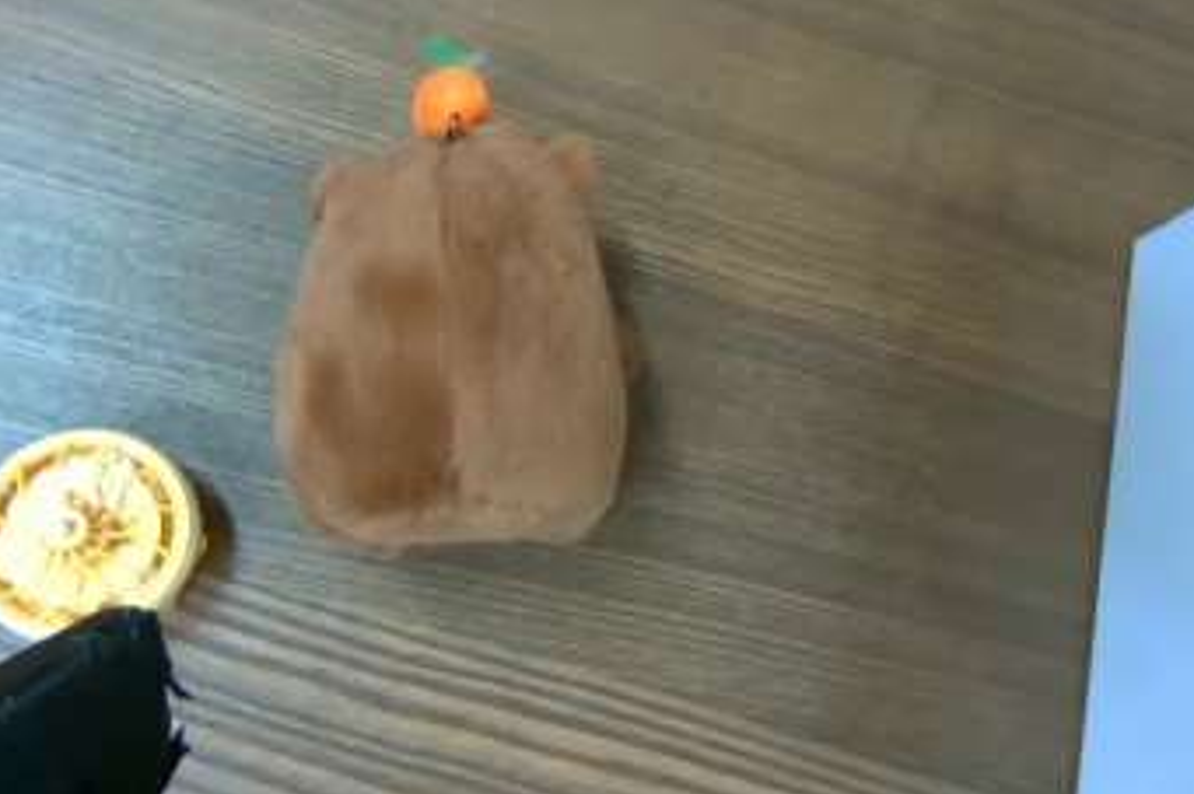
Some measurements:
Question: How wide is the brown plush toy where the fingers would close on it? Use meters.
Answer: about 0.075 meters

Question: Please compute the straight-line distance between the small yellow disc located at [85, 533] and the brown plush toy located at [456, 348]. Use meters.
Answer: about 0.108 meters

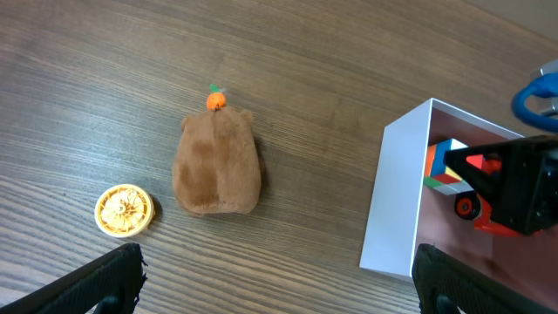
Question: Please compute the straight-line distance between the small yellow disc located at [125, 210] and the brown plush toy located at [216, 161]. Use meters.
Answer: about 0.107 meters

